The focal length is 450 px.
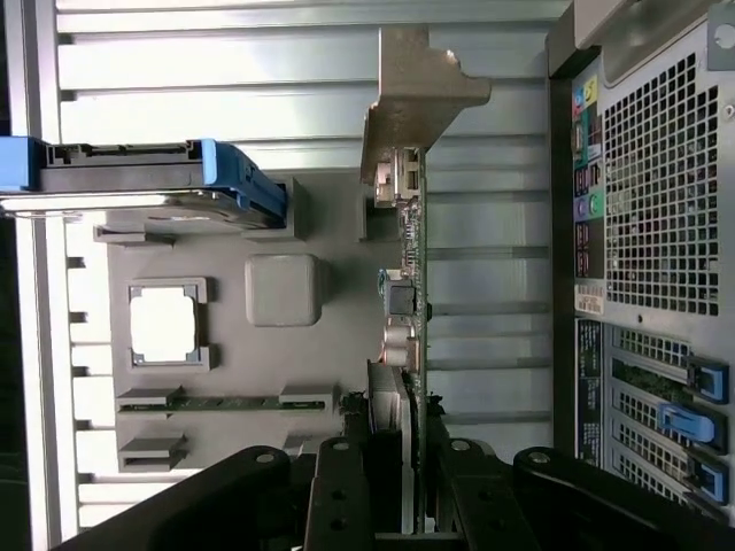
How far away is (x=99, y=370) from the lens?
331 millimetres

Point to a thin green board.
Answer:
(414, 270)

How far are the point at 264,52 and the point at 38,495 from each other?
1.194 ft

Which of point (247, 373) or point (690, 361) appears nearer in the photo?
point (690, 361)

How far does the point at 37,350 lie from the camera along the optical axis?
1.073 ft

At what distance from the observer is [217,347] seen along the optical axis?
318 mm

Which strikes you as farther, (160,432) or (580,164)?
(160,432)

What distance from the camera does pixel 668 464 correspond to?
9.30 inches

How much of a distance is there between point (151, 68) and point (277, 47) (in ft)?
0.303

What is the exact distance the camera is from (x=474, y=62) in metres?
0.314

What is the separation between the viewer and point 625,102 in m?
0.241

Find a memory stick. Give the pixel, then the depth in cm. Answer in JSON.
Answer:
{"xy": [219, 403], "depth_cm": 30.6}

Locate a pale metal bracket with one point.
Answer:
[416, 99]

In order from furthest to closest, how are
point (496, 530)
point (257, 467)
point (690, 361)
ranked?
point (690, 361) → point (257, 467) → point (496, 530)

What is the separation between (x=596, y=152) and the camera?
269mm

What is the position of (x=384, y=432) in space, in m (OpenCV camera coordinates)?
(0.005, 0.043, 0.128)

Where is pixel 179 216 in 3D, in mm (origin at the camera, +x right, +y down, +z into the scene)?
(-87, -30, 210)

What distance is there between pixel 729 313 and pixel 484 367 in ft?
0.549

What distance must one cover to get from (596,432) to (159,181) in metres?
0.306

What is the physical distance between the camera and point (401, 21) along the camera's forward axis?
1.030 feet
